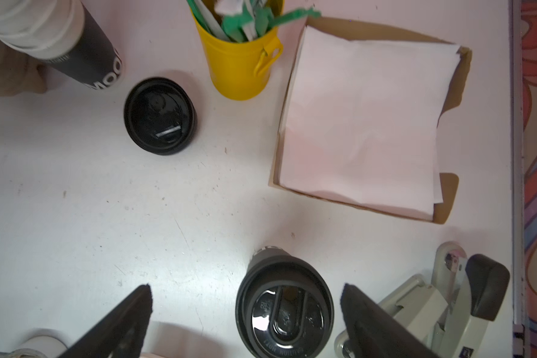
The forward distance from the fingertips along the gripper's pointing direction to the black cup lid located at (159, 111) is 0.23m.
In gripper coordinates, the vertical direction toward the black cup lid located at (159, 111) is up.
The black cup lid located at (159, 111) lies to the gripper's left.
